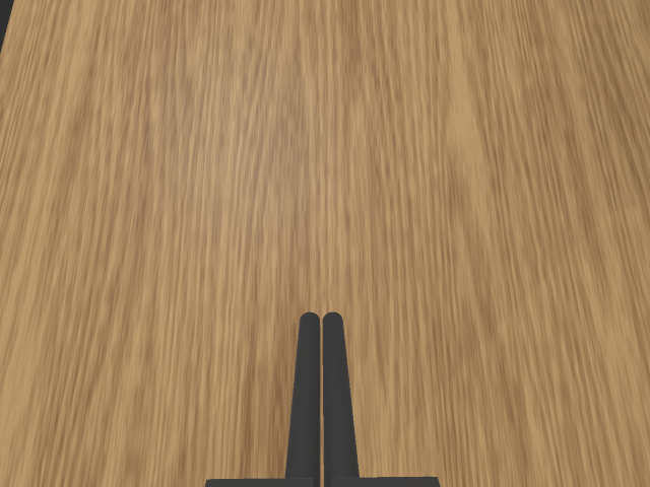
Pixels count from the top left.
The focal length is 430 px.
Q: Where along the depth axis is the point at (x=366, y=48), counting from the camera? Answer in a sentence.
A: Relative to the camera, the point at (x=366, y=48) sits at a depth of 30.6 centimetres.
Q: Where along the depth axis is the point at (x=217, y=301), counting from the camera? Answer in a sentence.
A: In this image, the depth of the point at (x=217, y=301) is roughly 25.2 centimetres.
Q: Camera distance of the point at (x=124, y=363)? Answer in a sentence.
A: The camera's distance to the point at (x=124, y=363) comes out to 24.2 centimetres.
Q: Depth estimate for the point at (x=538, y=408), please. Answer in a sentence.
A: Looking through the camera, the point at (x=538, y=408) is about 23.4 centimetres away.
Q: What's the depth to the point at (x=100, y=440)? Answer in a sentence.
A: The point at (x=100, y=440) appears at a camera distance of 23.0 centimetres.
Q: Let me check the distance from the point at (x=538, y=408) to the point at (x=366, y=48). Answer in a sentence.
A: distance from the point at (x=538, y=408) to the point at (x=366, y=48) is roughly 25.5 centimetres
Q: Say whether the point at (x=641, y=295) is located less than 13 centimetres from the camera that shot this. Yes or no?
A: No
